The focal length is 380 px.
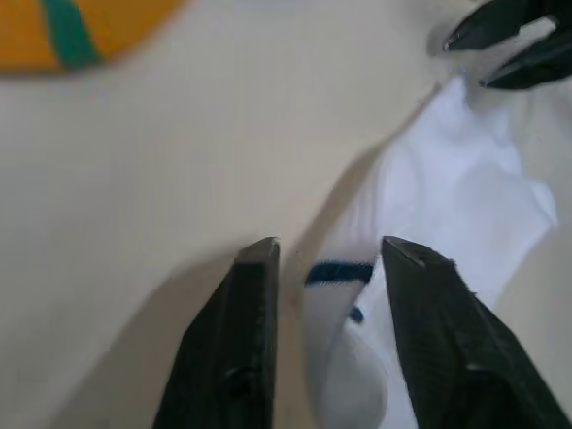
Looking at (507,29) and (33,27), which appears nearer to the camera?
(33,27)

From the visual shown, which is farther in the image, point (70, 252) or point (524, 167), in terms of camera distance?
point (524, 167)

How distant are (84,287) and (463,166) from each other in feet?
0.57

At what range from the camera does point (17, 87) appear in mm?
100

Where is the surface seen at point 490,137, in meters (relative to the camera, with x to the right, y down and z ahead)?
(0.123, -0.047, 0.228)

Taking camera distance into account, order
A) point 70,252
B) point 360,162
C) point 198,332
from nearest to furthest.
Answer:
point 198,332, point 70,252, point 360,162

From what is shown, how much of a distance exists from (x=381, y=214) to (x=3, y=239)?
0.378 ft

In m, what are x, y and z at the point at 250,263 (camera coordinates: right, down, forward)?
(-0.007, 0.010, 0.080)

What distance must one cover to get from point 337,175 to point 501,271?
9.3 cm

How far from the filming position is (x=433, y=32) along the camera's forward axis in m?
0.25

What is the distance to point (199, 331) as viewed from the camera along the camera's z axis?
6.8cm

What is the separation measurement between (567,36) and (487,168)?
73 millimetres

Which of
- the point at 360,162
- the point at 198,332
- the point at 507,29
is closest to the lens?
the point at 198,332

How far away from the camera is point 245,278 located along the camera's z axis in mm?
75

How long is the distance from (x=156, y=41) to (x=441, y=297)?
11.8cm

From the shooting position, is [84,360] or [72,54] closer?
[84,360]

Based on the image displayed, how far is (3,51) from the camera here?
95 millimetres

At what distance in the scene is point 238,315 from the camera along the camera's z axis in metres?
0.07

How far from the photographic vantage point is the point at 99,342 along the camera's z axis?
0.09 meters

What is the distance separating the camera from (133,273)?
3.84 inches

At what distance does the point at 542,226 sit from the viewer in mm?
206

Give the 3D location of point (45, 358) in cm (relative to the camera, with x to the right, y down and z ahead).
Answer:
(-5.1, 3.0, 8.2)

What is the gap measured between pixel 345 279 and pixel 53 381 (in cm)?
7.7
